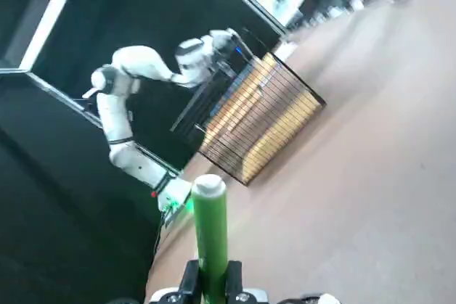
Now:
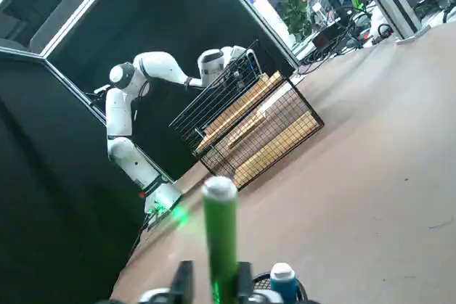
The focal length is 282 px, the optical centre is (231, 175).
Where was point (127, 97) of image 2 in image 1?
[117, 100]
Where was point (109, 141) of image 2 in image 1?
[110, 146]
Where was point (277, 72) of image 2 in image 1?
[268, 56]
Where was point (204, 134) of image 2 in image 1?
[205, 130]
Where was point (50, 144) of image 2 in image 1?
[54, 159]
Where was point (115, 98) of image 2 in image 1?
[105, 103]
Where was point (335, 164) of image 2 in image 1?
[345, 149]
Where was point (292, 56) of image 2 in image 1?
[279, 24]
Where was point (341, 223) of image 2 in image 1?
[362, 216]
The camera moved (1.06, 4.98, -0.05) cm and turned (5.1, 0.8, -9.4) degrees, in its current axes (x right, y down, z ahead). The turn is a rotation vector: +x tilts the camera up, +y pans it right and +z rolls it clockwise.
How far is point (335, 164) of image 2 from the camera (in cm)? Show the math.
In image 1: (345, 149)
Lens distortion: small
With the camera's turn undone = (345, 149) rotated by (-5.1, -0.8, 9.4) degrees = (341, 193)
Shift in y = 193 - 164 = 29 px
Pixels from centre = 193 - 175 = 18 px
Depth = (focal length * move down - pixels from centre * move ahead) / shift = (282 * 4.98 - 18 * (-0.05)) / 29 = (1404.36 - (-0.9)) / 29 = 1405.26 / 29 = 48.5 cm
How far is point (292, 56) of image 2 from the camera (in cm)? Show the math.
In image 1: (279, 24)
Lens distortion: small
With the camera's turn undone = (279, 24) rotated by (-5.1, -0.8, 9.4) degrees = (294, 64)
Shift in y = 64 - 56 = 8 px, too small to triangulate
Depth: about 183.3 cm
